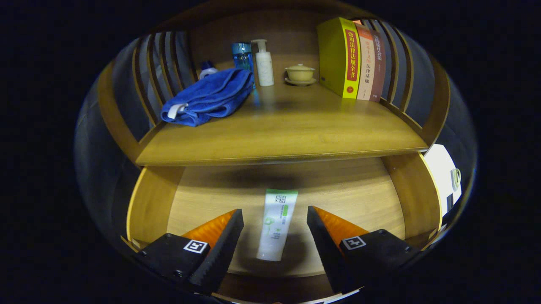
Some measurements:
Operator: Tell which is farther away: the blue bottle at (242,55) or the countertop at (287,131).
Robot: Probably the blue bottle.
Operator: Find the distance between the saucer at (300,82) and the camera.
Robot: The saucer at (300,82) sits about 37.3 centimeters away.
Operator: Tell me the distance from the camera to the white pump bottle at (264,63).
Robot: Approximately 36.9 centimeters.
